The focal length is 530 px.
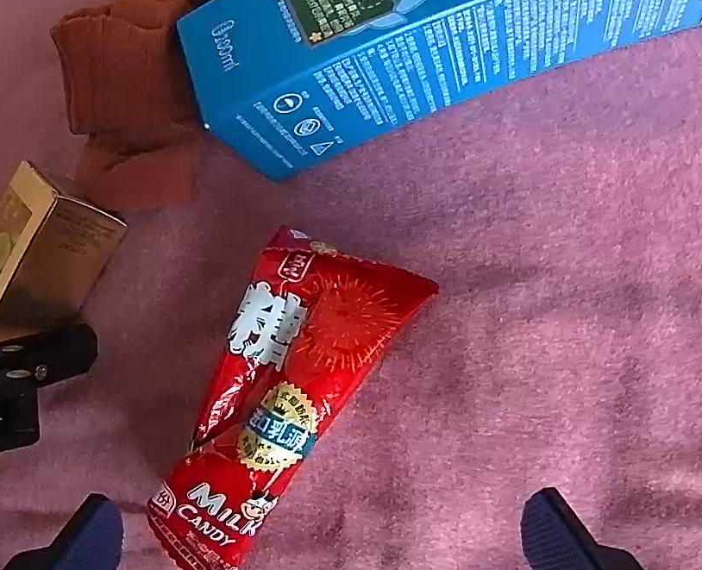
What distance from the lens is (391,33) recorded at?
4.61 inches

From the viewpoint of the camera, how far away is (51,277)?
0.163 m

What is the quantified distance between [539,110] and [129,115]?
129 mm

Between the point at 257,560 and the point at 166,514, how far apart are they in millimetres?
33

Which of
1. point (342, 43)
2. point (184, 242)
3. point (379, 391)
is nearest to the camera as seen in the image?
point (342, 43)

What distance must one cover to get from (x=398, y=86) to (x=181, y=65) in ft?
0.237

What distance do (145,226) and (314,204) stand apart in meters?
0.064

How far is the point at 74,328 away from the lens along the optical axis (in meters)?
0.162

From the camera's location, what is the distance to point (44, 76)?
217 mm

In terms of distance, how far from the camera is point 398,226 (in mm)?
155

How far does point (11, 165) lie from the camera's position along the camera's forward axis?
213 millimetres

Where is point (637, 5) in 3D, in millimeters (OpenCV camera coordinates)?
(84, -84, 123)

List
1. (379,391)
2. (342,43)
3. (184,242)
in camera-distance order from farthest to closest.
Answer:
1. (184,242)
2. (379,391)
3. (342,43)

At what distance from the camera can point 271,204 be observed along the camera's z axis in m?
0.167

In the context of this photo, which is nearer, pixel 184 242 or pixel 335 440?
pixel 335 440

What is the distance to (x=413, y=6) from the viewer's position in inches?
4.59

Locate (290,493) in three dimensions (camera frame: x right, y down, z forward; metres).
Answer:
(-0.018, 0.062, 0.148)

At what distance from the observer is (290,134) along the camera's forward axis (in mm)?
144

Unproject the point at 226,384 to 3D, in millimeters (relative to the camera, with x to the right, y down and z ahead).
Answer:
(-33, 26, 138)

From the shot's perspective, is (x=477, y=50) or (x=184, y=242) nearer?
(x=477, y=50)

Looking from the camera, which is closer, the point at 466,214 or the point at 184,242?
the point at 466,214

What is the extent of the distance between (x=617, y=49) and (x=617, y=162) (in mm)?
42
